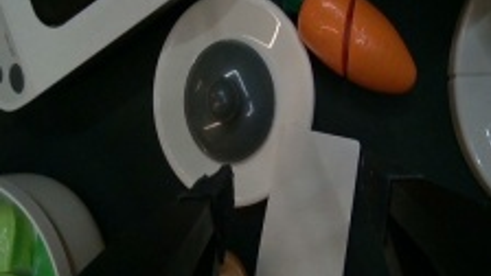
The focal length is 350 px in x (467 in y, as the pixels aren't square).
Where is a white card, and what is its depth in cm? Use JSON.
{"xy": [305, 253], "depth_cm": 21.4}
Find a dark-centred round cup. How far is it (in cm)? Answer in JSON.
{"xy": [231, 86], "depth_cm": 20.6}
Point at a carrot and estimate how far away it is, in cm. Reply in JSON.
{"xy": [358, 33], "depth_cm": 19.4}
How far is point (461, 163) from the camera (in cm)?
21.4
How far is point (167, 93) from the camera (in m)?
0.223
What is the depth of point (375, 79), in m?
0.201
